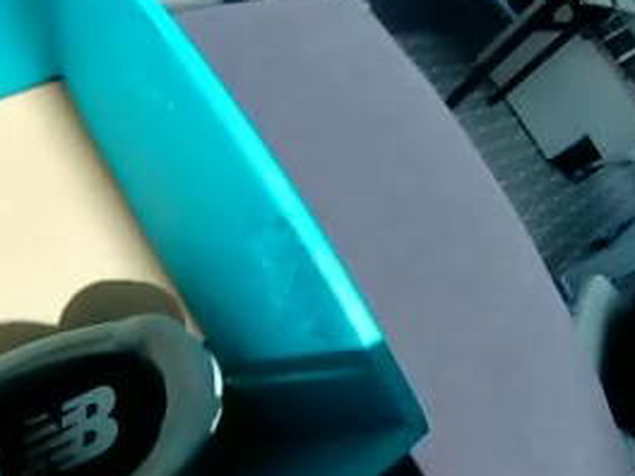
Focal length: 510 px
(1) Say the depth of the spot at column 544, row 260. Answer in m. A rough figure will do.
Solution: 1.70
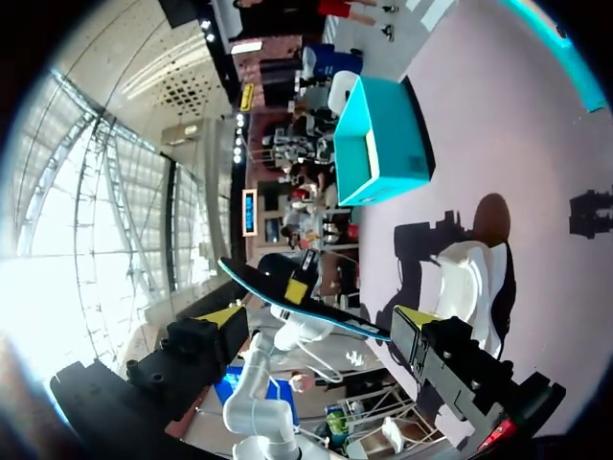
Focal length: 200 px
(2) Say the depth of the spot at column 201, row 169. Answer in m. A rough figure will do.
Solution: 5.48
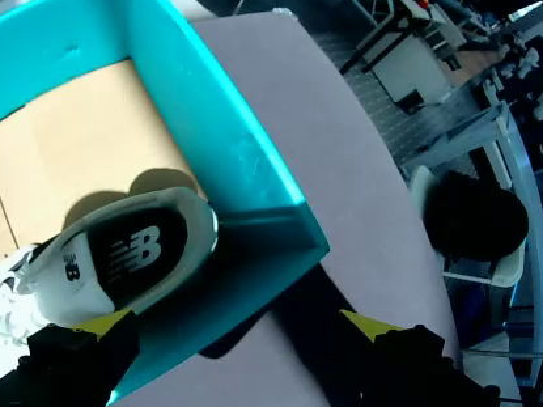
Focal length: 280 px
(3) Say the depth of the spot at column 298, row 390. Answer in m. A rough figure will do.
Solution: 0.28
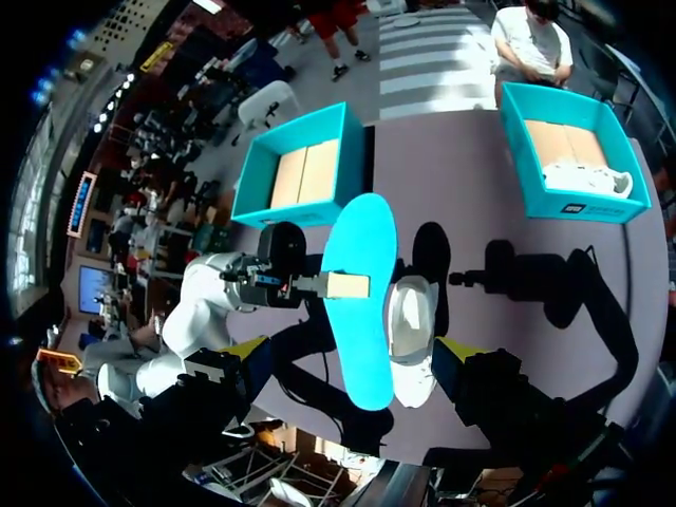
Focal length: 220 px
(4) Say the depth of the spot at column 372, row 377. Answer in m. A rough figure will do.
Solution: 0.22
